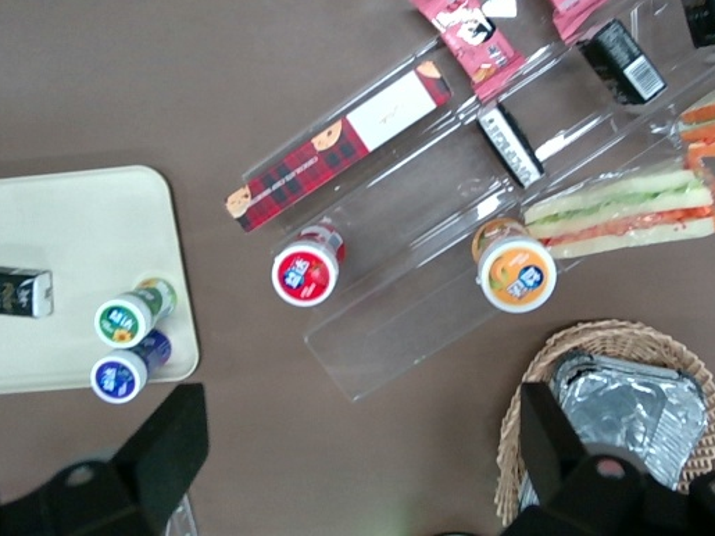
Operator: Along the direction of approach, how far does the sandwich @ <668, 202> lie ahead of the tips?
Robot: 21.1 cm.
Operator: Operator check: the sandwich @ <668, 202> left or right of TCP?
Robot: Right.
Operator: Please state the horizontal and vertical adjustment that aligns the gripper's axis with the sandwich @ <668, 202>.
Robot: Right 18.9 cm, then up 2.8 cm.
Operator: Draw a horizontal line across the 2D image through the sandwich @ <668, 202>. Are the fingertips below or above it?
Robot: Below.
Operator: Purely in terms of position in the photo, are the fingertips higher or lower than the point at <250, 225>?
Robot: Lower.
